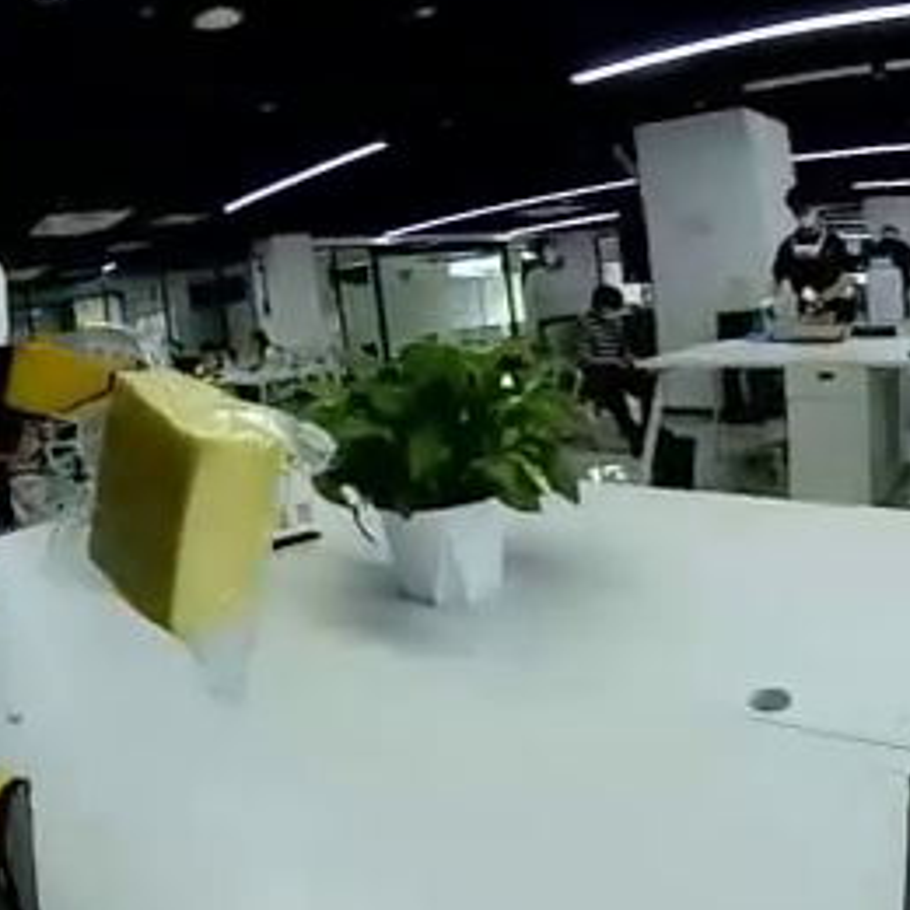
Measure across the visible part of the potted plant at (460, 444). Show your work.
Real size: about 26.5 cm
Opposite edges: (379, 511), (550, 371)
Size in the image = sqrt((550 - 379)^2 + (511 - 371)^2) = 221 px
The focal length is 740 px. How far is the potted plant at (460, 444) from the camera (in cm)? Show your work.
Distance from the camera = focal length * real size / size in the image = 740 * 26.5 / 221 = 88.7 cm
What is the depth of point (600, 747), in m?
0.570
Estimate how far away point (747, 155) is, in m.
5.226
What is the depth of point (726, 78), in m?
4.713
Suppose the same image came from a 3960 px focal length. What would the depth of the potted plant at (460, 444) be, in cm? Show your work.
Distance from the camera = focal length * real size / size in the image = 3960 * 26.5 / 221 = 474.8 cm
